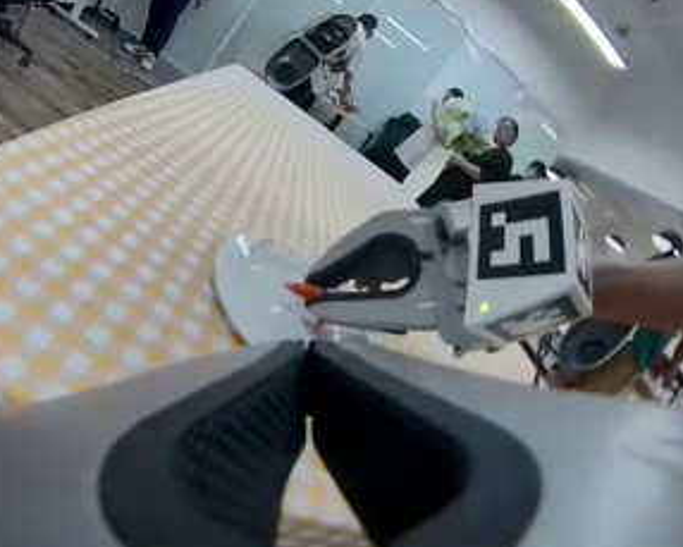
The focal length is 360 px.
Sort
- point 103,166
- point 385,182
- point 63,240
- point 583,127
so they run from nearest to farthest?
1. point 63,240
2. point 103,166
3. point 385,182
4. point 583,127

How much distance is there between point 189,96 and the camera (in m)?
0.478

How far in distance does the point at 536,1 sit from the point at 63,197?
491.8cm

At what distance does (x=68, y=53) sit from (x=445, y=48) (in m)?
3.662

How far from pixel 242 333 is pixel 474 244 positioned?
0.155 m

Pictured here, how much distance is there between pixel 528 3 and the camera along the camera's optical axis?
318.9 cm

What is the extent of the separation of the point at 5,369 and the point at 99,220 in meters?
0.118

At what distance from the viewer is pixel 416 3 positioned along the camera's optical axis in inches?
121.45

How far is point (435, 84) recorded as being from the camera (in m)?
3.612

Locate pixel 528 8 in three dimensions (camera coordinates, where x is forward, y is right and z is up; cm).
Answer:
(322.3, 231.5, 287.8)

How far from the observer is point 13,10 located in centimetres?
134.4

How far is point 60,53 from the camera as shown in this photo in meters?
1.590

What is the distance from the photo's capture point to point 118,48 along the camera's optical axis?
2.310m

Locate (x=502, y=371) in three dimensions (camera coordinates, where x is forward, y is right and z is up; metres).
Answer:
(0.561, 0.246, -0.158)

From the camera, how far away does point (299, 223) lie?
44.3 cm

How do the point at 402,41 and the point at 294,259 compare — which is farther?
the point at 402,41

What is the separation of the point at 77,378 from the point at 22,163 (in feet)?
0.488

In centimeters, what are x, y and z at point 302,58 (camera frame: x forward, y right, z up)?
(222.3, -25.9, 150.9)

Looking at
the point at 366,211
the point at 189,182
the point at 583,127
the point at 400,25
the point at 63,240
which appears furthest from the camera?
the point at 583,127

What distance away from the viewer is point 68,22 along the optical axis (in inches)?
74.97

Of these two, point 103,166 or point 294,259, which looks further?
point 294,259

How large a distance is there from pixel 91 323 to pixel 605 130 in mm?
5334

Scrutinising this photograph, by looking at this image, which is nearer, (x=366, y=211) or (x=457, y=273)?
(x=457, y=273)
